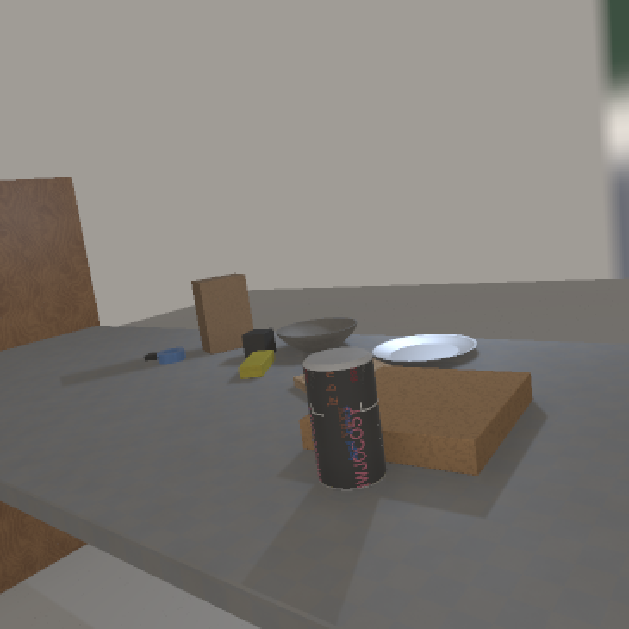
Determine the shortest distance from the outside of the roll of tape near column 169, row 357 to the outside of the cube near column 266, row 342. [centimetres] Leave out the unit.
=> 14.2
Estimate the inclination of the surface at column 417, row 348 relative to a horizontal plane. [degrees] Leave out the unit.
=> 2
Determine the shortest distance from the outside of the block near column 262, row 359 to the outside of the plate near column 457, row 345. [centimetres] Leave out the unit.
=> 18.0
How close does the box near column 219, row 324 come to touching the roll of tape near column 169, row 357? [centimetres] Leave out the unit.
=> 4.3
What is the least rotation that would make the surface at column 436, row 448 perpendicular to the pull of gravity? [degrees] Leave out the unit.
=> 90
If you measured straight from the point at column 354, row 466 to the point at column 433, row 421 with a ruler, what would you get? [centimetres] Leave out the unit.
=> 10.6
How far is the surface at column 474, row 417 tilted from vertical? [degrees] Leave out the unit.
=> 90
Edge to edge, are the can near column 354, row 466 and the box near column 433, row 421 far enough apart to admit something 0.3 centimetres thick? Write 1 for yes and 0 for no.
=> 1
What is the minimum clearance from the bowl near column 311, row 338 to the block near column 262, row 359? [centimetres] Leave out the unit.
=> 2.8
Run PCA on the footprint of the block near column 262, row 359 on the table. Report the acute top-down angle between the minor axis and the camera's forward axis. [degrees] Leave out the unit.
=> 82
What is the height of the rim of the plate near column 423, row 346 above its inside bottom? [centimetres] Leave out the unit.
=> 1.0
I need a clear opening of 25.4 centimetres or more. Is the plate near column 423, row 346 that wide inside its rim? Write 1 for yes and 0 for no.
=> 0
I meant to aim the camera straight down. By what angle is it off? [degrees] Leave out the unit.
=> 80
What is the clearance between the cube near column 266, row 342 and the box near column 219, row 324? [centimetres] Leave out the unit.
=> 6.5
